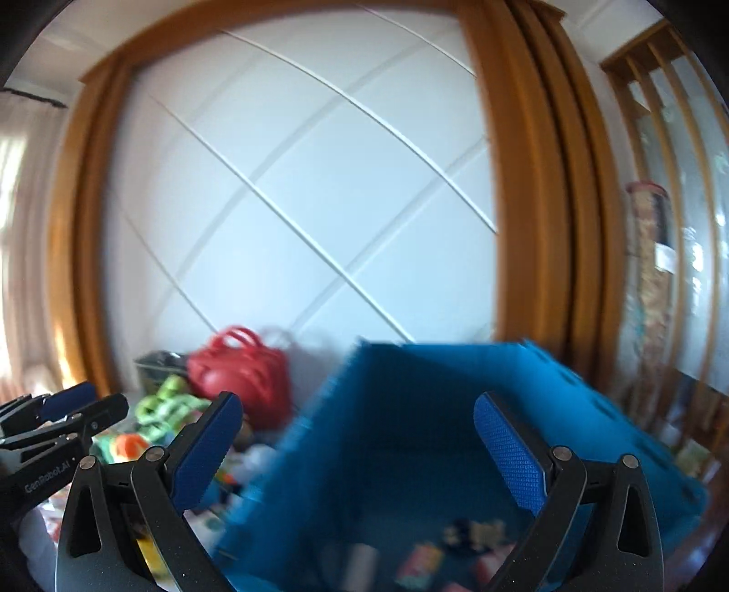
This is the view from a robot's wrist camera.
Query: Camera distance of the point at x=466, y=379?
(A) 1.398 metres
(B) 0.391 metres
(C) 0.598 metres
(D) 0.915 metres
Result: C
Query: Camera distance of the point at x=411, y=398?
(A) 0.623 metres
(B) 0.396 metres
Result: A
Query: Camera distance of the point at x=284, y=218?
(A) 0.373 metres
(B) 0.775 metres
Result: B
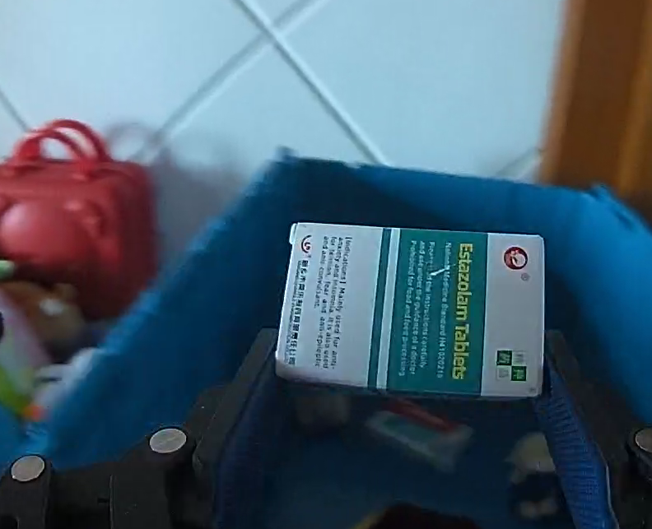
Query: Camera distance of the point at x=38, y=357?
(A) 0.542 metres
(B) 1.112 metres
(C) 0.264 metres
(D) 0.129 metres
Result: A
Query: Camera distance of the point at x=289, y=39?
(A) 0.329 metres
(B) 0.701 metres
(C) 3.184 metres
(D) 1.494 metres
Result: B
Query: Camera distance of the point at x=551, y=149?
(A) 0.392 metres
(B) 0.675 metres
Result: B
